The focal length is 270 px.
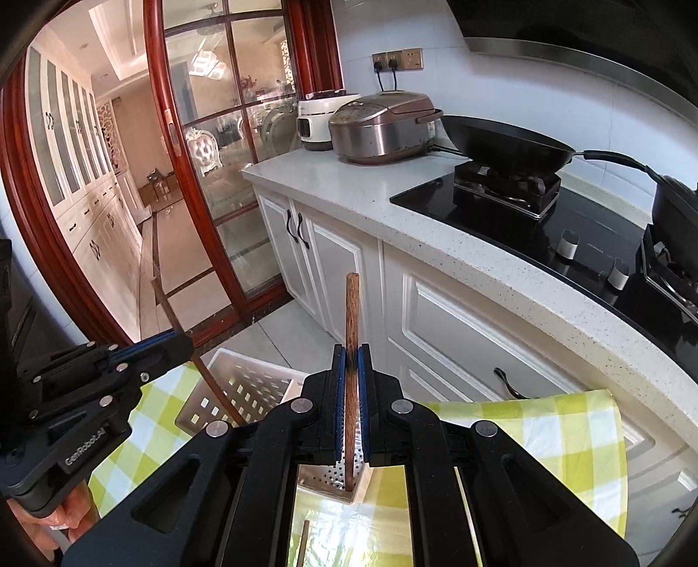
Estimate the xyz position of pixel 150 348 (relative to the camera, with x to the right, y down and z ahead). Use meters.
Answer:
(-0.110, 0.033, 0.116)

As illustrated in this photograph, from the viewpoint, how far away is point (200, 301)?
1659 mm

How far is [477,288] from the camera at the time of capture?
1.167 ft

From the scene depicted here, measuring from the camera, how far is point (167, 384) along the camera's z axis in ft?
1.163

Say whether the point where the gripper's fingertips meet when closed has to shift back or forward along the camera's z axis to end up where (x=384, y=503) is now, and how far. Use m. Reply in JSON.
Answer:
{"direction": "forward", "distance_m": 0.089}

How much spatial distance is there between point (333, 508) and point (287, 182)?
76.6cm

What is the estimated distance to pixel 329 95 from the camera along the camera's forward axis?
86.4 cm

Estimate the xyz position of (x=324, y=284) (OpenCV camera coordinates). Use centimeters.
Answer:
(-9.1, -1.5, 93.1)

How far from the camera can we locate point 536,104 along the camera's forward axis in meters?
0.504

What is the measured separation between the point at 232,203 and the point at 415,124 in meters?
0.919

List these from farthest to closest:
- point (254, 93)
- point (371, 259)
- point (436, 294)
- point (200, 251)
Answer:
point (200, 251)
point (254, 93)
point (371, 259)
point (436, 294)

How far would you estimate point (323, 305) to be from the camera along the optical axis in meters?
1.046

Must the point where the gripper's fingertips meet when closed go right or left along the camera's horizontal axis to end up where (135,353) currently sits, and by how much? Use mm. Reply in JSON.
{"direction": "left", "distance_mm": 117}

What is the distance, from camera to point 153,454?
260 millimetres

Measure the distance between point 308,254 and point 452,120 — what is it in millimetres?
620

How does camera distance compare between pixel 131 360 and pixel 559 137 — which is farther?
pixel 559 137

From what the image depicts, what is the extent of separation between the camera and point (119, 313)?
1.217 meters

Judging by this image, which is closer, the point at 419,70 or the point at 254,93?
the point at 419,70

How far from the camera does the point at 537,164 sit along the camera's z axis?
1.195 ft

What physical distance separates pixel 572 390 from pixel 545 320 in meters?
0.162

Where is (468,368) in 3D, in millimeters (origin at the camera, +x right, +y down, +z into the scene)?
(245, 167, 507)

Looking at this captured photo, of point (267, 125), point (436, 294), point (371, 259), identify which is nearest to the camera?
point (436, 294)

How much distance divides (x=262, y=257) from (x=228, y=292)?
0.901 feet

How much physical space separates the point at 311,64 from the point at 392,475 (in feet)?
4.948

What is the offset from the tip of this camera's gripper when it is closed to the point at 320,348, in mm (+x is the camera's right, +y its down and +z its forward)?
(-143, 245, 1118)

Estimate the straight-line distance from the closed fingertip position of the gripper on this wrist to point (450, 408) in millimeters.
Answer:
238
